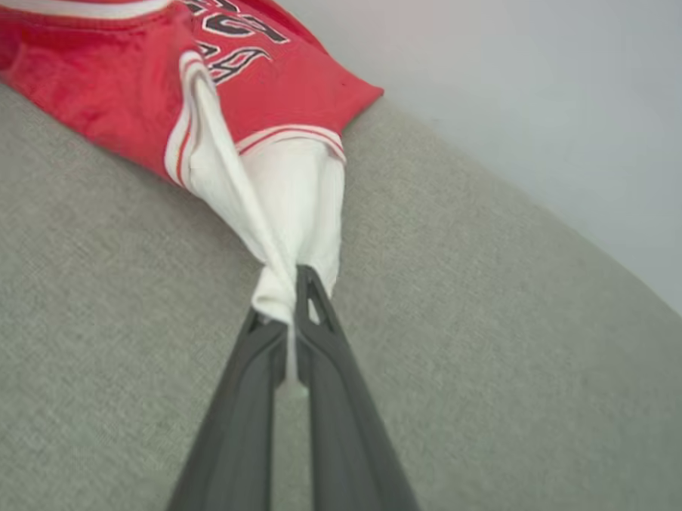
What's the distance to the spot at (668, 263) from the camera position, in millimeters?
487 millimeters
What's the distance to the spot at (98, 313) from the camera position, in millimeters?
149 millimeters
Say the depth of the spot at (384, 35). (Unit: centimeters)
44.8 centimeters
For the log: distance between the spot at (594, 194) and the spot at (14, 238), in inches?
22.0 inches
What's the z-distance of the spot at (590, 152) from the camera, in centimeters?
44.3 centimeters
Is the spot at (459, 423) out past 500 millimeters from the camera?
no
